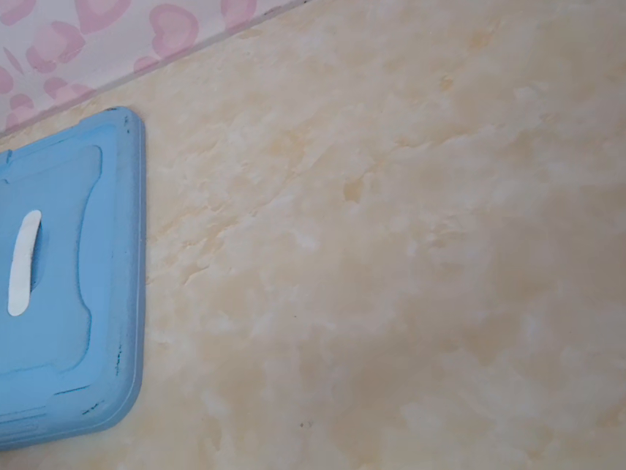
- farther from lens, the spot at pixel [241, 426] or the spot at pixel [621, 55]: The spot at pixel [621, 55]
- viewer distance to the spot at pixel [105, 394]: 32.7 centimetres
- depth reading for the spot at pixel [325, 183]: 42.0 centimetres
